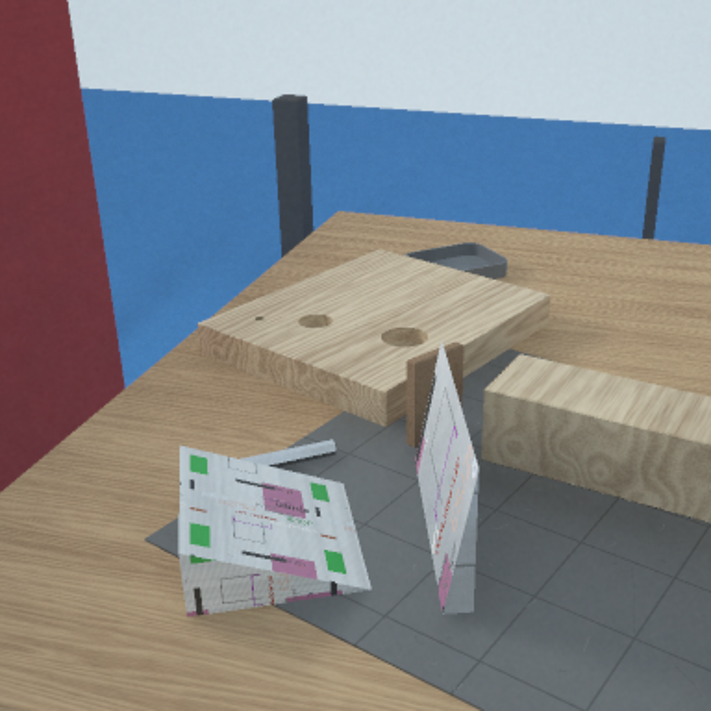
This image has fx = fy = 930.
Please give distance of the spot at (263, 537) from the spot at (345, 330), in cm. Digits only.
22.0
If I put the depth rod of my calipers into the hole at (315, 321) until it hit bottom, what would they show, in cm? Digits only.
0.8
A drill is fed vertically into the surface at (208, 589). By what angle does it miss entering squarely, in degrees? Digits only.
90
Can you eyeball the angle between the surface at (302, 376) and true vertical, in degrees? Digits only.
0
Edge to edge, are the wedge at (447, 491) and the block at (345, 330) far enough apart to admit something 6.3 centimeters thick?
No.
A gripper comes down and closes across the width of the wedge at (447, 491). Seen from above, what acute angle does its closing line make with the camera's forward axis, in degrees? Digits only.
88
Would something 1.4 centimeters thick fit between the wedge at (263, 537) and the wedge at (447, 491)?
Yes.
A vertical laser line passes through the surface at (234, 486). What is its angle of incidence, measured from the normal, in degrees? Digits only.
23
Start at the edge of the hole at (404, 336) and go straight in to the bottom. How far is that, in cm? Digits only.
1.0
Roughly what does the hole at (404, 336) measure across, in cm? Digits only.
3.1
